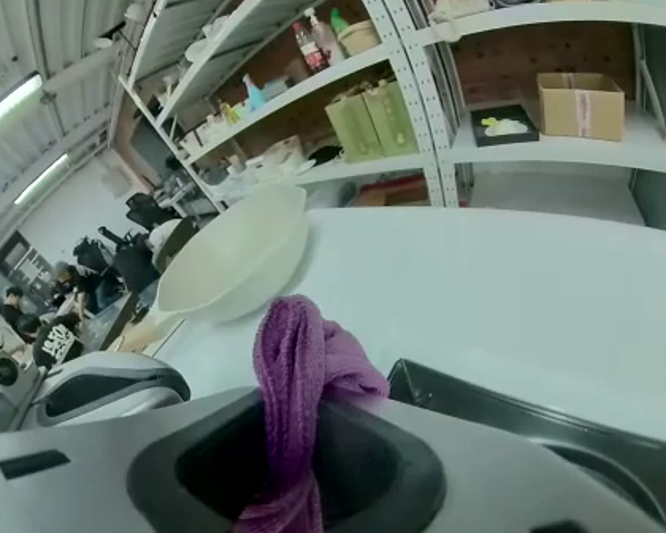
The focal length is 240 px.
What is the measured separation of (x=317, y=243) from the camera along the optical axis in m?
0.41

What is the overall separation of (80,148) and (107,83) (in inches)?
72.92

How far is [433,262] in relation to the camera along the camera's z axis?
0.949 ft

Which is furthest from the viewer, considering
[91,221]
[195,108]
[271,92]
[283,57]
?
[91,221]

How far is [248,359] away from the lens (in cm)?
29.2

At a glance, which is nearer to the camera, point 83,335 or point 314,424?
point 314,424

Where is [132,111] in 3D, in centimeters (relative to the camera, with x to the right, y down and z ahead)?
(-299.4, -247.3, 255.3)

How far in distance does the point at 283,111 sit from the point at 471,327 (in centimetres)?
204.8

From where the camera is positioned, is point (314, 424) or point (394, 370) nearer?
point (314, 424)

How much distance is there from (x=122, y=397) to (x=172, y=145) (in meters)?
2.38

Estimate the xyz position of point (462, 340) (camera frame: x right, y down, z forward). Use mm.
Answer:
(122, 67, 213)

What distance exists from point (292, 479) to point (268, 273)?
233 millimetres

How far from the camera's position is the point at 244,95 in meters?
1.71

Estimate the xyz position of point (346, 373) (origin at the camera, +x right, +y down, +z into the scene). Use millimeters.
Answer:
(7, 48, 104)

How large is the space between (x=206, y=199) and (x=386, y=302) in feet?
9.89

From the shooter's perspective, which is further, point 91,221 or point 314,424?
point 91,221

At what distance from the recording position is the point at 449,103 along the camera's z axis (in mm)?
1093

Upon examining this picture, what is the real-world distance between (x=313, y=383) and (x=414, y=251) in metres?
0.26

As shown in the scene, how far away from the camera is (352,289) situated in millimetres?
310

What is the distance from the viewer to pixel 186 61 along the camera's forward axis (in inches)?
59.35

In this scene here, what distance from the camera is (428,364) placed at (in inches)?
8.28

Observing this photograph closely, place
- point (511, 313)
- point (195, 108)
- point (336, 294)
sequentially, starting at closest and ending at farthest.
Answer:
point (511, 313)
point (336, 294)
point (195, 108)

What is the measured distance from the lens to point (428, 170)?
918 millimetres
